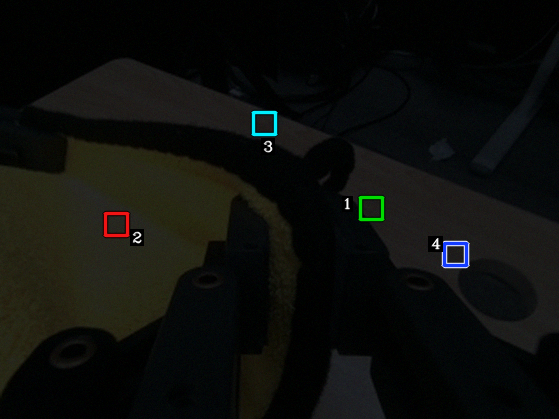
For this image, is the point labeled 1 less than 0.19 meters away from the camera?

No

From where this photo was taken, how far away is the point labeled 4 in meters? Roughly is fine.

~0.30 meters

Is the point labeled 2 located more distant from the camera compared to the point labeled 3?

No

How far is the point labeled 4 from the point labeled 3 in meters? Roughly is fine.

~0.23 meters

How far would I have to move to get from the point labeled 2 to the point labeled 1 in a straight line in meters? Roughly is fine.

~0.23 meters

